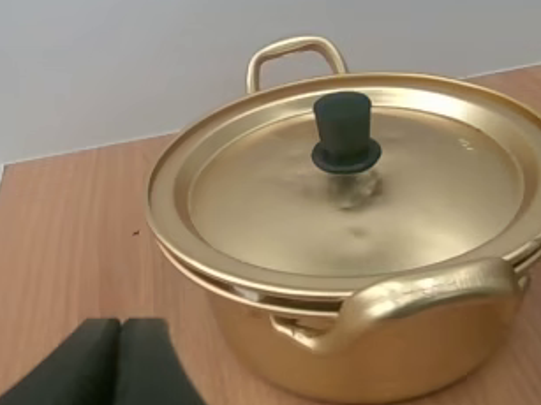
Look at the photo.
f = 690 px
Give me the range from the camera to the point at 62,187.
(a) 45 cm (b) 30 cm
a

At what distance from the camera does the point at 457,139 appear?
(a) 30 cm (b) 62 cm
a

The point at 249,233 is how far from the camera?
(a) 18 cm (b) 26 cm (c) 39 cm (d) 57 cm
b

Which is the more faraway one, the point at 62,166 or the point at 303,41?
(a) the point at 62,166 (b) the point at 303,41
a

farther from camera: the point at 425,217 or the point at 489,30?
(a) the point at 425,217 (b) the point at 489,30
b

